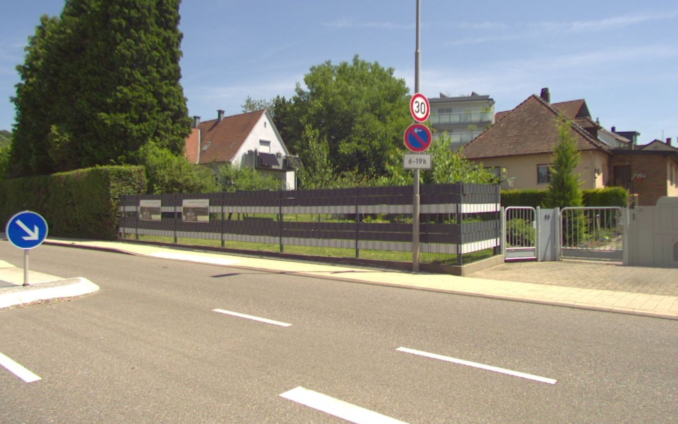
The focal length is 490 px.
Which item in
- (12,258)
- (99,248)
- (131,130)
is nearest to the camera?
(12,258)

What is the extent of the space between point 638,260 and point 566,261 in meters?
1.50

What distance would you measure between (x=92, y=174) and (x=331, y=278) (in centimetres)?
1372

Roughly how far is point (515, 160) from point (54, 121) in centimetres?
2657

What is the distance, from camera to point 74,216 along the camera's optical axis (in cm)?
2035

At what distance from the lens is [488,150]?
32696mm

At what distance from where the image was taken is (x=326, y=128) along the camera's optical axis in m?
45.8

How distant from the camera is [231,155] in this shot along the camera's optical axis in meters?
38.3

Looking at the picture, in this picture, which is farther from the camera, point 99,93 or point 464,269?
point 99,93

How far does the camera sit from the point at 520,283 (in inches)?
350

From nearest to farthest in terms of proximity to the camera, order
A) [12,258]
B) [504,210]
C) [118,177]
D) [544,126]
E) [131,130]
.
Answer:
1. [504,210]
2. [12,258]
3. [118,177]
4. [131,130]
5. [544,126]

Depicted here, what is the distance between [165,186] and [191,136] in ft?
15.5

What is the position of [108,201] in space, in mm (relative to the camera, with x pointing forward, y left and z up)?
(18842, 9003, 393)

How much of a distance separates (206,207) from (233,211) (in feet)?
4.24

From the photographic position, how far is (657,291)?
8.12 metres

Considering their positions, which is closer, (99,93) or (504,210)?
(504,210)

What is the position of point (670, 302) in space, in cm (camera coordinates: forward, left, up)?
(716, -469, -124)

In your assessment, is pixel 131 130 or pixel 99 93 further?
pixel 99 93

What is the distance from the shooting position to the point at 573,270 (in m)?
10.7

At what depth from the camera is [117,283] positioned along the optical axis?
976 cm

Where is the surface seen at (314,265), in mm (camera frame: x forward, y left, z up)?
(11766, 598, -1242)

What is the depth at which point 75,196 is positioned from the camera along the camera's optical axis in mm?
20165

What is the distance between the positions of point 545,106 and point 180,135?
922 inches
